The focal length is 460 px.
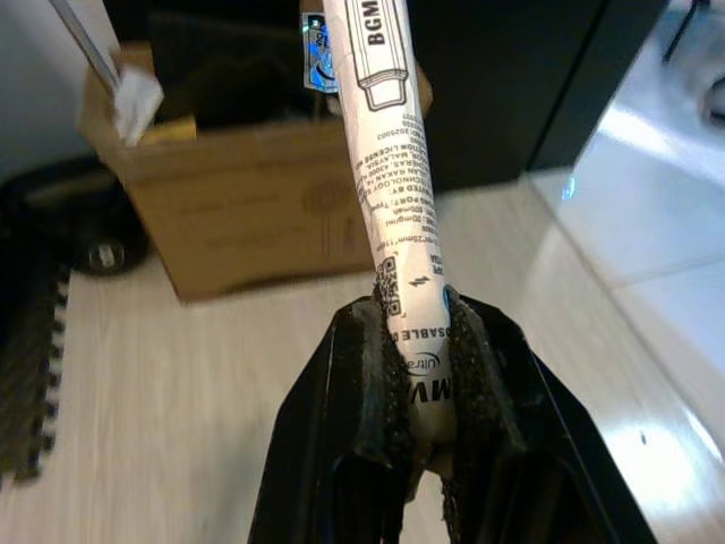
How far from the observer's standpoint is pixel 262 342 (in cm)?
85.2

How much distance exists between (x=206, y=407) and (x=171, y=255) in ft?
0.864

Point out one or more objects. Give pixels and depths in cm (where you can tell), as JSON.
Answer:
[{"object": "paper-wrapped tube", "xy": [391, 170], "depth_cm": 9.9}, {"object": "cardboard box", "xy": [244, 198]}]

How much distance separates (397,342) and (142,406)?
814mm

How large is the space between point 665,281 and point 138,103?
3.514ft

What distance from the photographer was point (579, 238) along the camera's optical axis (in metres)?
1.055

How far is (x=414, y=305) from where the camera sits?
85 millimetres

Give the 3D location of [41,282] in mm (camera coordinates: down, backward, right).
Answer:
(32, -882, -616)

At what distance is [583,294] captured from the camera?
3.150 ft

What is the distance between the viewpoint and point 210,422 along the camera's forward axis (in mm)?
761

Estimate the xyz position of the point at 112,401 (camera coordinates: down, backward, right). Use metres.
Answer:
(0.229, -0.773, -0.419)

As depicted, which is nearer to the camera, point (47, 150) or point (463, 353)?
point (463, 353)

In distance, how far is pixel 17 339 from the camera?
808 millimetres

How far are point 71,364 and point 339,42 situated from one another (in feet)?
2.922

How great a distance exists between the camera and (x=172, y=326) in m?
0.863

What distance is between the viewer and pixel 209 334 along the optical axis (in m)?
0.856

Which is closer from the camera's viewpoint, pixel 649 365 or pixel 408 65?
pixel 408 65

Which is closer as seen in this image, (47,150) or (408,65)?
(408,65)
